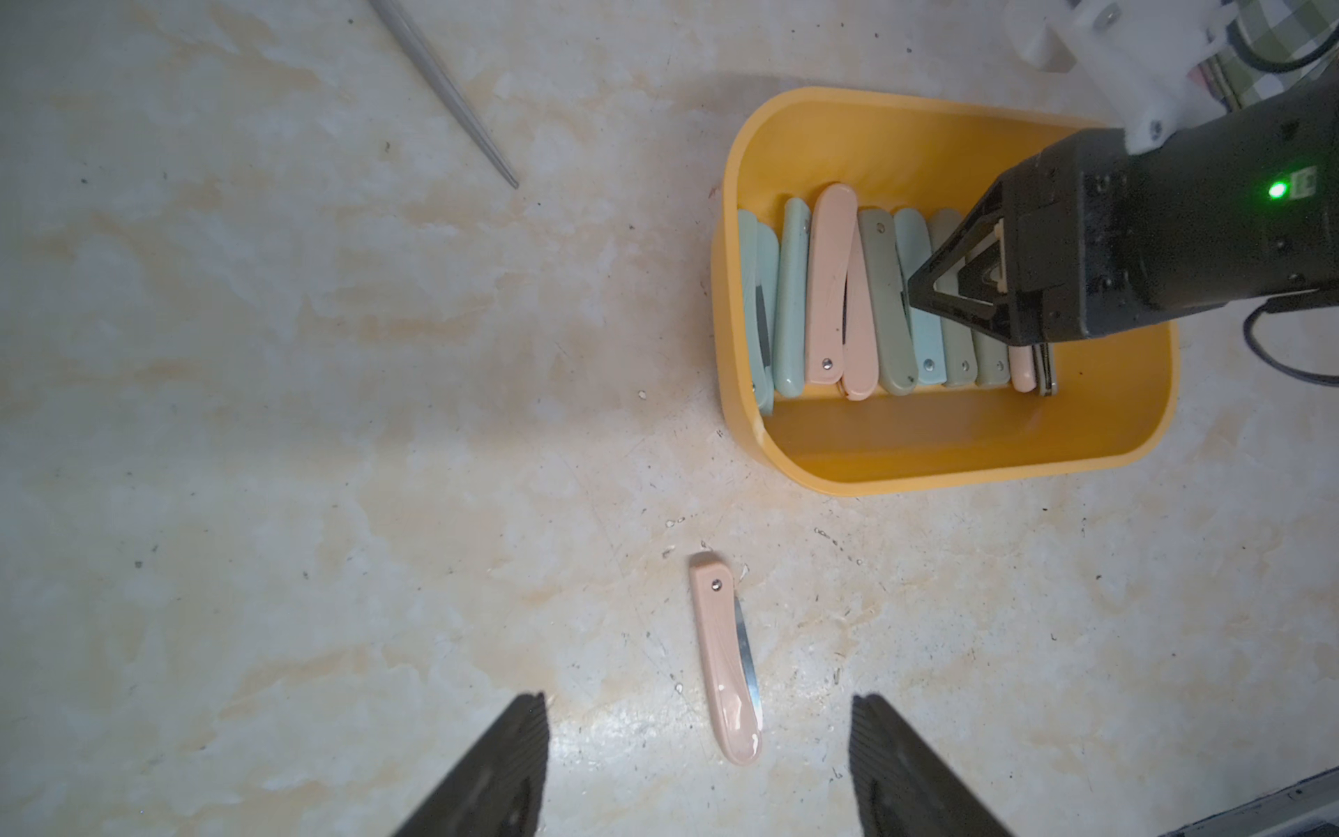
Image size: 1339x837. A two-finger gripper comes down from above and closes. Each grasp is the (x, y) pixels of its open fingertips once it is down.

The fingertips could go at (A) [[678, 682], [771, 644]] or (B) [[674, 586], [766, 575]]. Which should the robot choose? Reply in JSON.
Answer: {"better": "A", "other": "slips"}

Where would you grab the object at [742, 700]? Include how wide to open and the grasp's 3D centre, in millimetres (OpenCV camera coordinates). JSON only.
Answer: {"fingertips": [[681, 674], [769, 647]], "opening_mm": 49, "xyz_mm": [25, 112, 244]}

